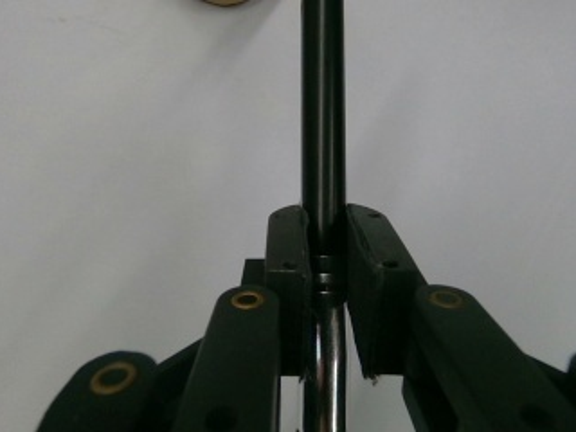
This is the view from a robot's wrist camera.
For this image, determine the depth of pixel (540, 146). In centimeters, please.

Approx. 18.8 centimetres

What distance is pixel (452, 227) from the camera at, in centimeters?

Approx. 18.1 centimetres

Estimate how far pixel (422, 398) lies from pixel (540, 146) in the physical scene. In centimeters, please.

Approx. 16.7 centimetres

